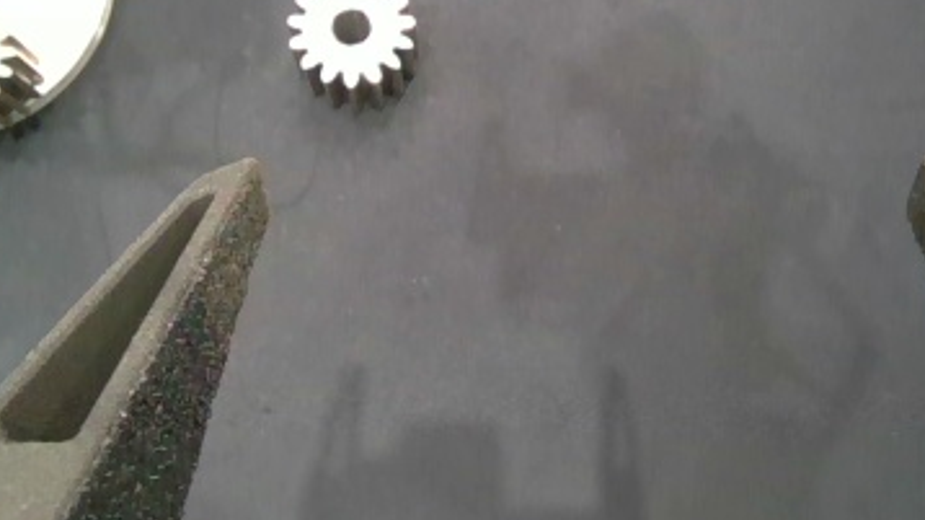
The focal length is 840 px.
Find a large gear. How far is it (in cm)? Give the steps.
Pixel: (352, 24)
Edges: (293, 38), (414, 38)
Apparent size = 414 - 293 = 121 px
Real size ~ 4.9 cm
Depth = focal length * real size / apparent size = 840 * 4.9 / 121 = 34.0 cm
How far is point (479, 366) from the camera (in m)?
0.339
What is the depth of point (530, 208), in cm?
35.4
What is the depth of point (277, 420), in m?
0.328
